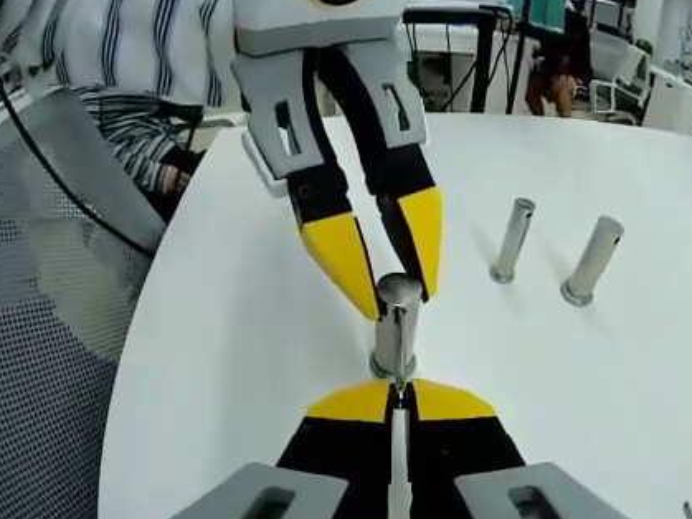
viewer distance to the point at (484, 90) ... 27.5 inches
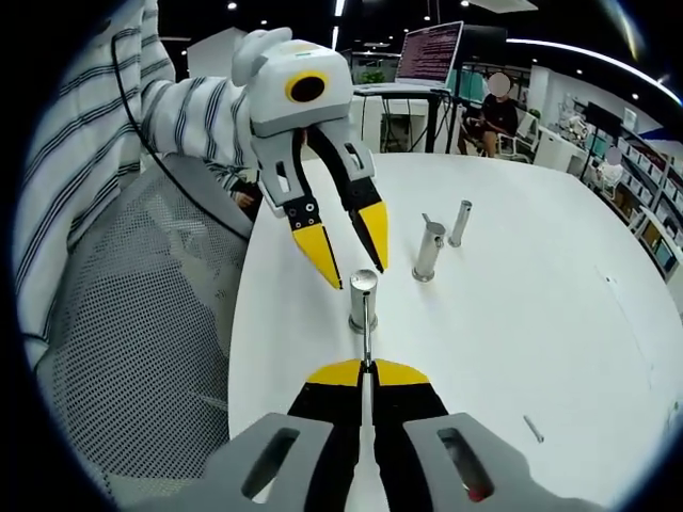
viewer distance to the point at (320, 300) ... 8.8 inches
